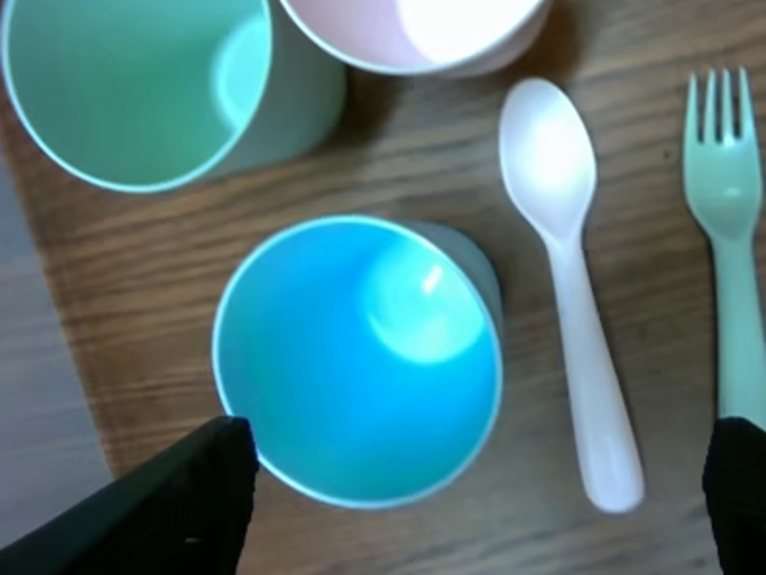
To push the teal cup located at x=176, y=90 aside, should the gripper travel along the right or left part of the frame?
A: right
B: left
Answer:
B
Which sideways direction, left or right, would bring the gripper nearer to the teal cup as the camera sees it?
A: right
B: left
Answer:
B
